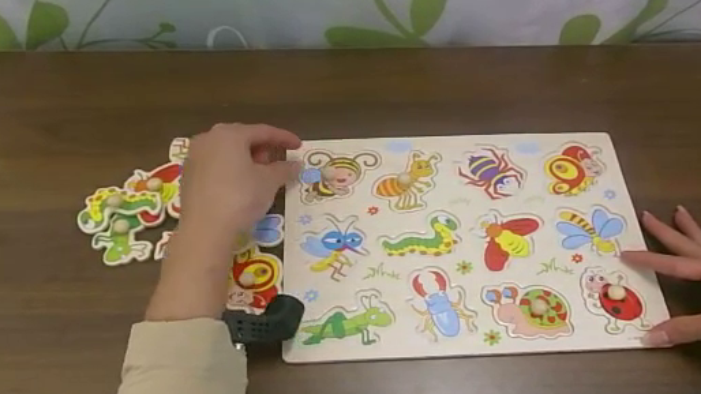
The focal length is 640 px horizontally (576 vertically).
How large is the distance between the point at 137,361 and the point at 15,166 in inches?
10.87

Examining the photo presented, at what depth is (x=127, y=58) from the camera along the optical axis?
26.61 inches

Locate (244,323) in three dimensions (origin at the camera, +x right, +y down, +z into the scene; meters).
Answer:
(-0.073, 0.097, 0.444)

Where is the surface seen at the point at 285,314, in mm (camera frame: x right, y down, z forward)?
(-46, 92, 454)

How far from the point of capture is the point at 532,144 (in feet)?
1.923

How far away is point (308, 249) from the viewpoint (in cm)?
52.8

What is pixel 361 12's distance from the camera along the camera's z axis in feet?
2.065

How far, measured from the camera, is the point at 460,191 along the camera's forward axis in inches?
21.84

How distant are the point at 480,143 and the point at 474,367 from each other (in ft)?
0.749

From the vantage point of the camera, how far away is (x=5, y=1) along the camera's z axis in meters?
0.656

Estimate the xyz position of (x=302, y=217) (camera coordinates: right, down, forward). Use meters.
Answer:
(-0.040, 0.020, 0.543)

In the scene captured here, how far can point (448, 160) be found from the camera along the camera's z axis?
0.572 m

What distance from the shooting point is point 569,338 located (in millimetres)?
477

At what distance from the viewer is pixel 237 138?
1.586 ft
